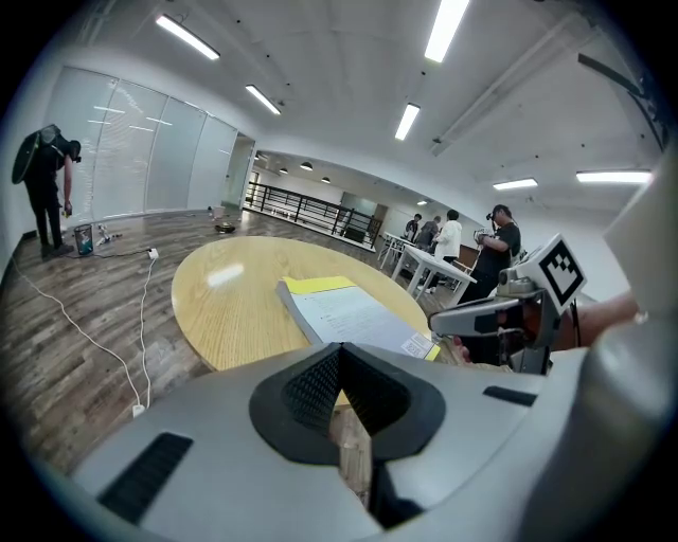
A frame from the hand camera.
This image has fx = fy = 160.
Looking at the spot at 268,308 and the book at 350,312, the one further back is the book at 350,312.
The camera's distance to the spot at 452,152 is greater than its distance to the spot at 463,281 by 193cm.
Of the pair the spot at 265,248 and the spot at 370,144, the one farther out is the spot at 370,144.
